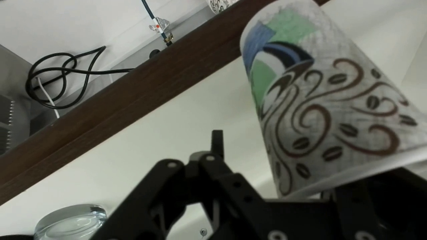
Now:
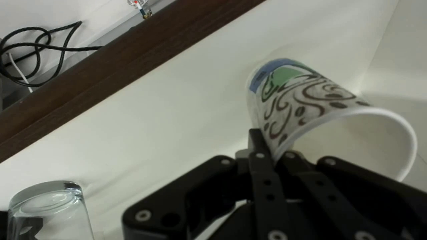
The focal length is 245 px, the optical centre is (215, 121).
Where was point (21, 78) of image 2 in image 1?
[48, 101]
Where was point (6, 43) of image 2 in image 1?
[36, 68]
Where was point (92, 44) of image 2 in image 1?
[115, 67]
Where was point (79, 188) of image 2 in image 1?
[103, 211]
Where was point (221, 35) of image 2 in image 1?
hidden
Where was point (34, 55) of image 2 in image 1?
[61, 79]
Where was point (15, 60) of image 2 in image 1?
[43, 83]
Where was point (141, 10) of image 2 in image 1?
[162, 34]
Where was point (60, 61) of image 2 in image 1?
[85, 84]
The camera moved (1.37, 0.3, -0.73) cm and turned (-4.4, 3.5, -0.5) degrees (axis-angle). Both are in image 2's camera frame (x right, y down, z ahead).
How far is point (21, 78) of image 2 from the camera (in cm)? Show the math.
Same point in image 1: (48, 101)
Lens distortion: small
Without the rotation = (48, 101) rotated by (4.4, -3.5, 0.5) degrees = (24, 79)
Parallax in x = 24 - 21 = 3 px, too small to triangulate
Depth ≈ 70.8 cm
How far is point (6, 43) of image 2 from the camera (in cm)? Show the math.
Same point in image 1: (36, 68)
Lens distortion: small
Without the rotation = (36, 68) rotated by (4.4, -3.5, 0.5) degrees = (8, 43)
Parallax in x = 8 - 6 = 2 px, too small to triangulate
Depth ≈ 70.9 cm
